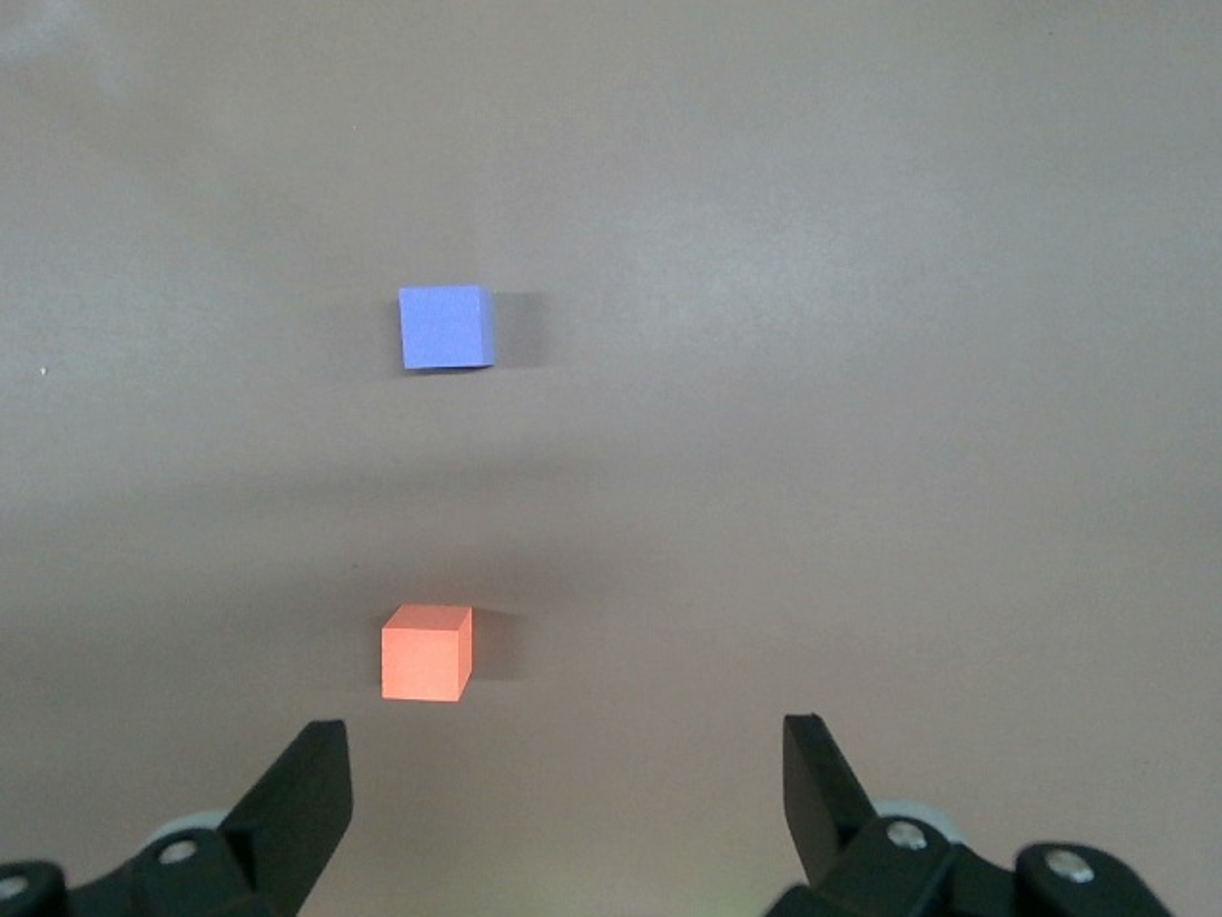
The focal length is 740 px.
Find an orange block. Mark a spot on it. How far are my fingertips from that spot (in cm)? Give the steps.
Where the fingertips would meet: pixel (567, 730), depth: about 16.4 cm
Orange block: pixel (426, 639), depth: about 58.7 cm
Forward = object depth - fingertip depth = 58.7 - 16.4 = 42.3 cm
Right of the fingertips: about -14.0 cm
Down from the fingertips: about 8.1 cm
Total distance = sqrt(forward^2 + right^2 + down^2) = sqrt(42.3^2 + (-14.0)^2 + 8.1^2) = 45.3 cm
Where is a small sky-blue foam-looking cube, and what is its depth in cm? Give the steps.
Pixel: (447, 319)
Opposite edges: (445, 288), (448, 368)
Size in pixels = sqrt((448 - 445)^2 + (368 - 288)^2) = 80 px
Actual size: about 5.9 cm
Depth = focal length * actual size / size in pixels = 740 * 5.9 / 80 = 54.6 cm
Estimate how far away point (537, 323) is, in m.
0.607
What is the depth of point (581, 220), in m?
0.595
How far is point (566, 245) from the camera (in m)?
0.598
